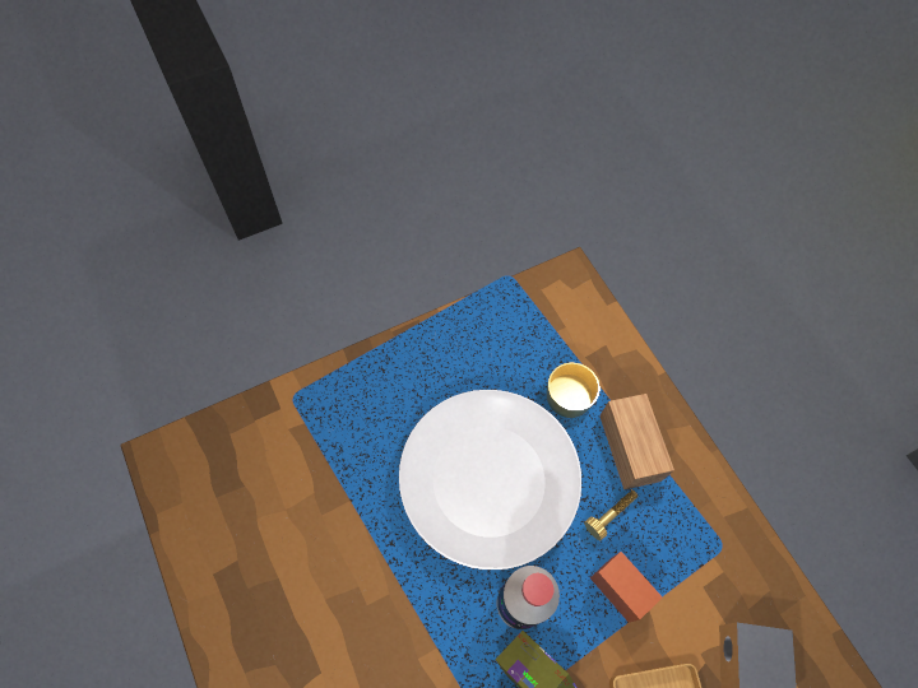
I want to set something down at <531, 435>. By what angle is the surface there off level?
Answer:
28°
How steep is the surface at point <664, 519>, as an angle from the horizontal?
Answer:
0°
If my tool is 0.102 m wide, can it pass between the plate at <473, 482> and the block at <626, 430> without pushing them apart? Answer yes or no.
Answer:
no
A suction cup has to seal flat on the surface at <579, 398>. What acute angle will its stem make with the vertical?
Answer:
0°
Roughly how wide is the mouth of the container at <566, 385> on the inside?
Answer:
0.063 m
